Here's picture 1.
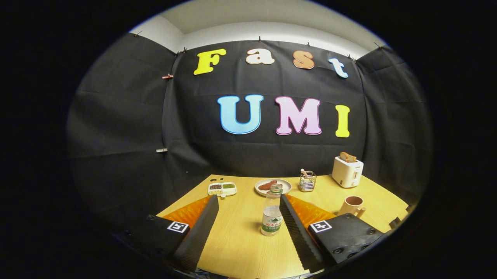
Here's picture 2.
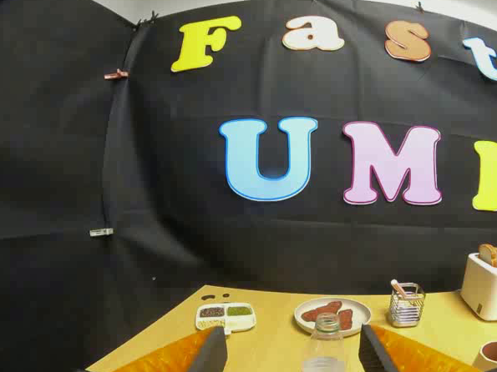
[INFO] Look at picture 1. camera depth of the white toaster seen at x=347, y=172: 0.53m.
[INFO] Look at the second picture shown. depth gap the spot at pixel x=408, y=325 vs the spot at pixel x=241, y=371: 0.09m.
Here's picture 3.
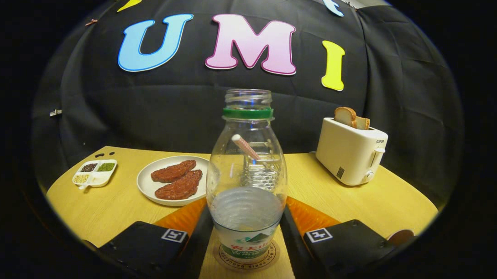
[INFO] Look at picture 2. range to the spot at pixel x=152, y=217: 0.95m.
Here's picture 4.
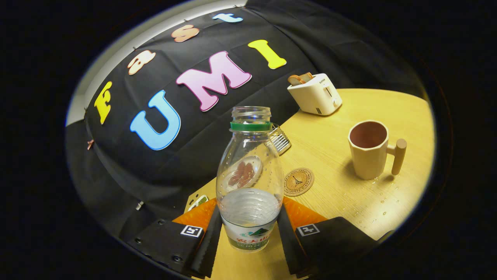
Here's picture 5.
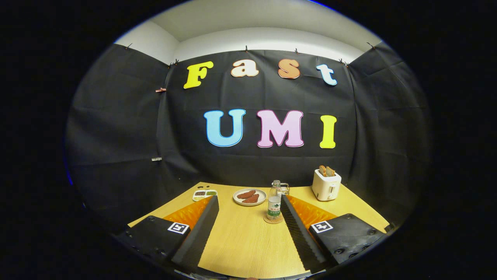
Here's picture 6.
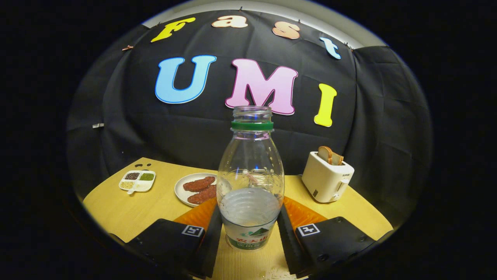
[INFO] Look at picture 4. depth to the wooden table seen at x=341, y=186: 0.20m.
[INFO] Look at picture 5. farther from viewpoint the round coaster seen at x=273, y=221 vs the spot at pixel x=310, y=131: The spot at pixel x=310, y=131.
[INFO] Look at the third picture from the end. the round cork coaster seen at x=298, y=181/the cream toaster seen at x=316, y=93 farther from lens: The cream toaster.
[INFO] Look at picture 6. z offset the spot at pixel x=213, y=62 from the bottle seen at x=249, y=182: 0.38m.
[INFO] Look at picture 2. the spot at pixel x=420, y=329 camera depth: 0.46m.
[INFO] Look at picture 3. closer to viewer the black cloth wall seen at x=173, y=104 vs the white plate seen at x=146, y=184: The white plate.
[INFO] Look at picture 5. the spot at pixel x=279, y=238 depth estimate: 0.34m.
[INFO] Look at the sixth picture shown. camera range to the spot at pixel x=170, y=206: 0.28m.
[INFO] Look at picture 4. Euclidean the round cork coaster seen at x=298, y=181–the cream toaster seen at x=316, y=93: 0.34m.
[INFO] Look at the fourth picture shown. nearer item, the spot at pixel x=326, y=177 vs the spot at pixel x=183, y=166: The spot at pixel x=326, y=177.
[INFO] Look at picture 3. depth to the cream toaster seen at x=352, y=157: 0.29m.
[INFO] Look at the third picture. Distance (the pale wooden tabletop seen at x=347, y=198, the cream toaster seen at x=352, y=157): 0.12m.
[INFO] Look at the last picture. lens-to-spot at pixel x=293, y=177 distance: 0.58m.
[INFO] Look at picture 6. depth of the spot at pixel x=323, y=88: 0.62m.
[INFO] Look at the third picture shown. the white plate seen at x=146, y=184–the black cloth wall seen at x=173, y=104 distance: 0.32m.
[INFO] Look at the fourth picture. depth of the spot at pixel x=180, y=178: 0.65m.
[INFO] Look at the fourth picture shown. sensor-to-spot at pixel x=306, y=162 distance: 0.34m.
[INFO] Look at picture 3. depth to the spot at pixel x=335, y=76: 0.58m.
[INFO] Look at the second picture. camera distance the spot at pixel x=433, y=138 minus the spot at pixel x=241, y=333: 0.21m.
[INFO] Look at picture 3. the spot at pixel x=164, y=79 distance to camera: 0.42m.
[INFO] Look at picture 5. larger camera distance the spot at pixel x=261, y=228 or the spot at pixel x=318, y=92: The spot at pixel x=318, y=92.
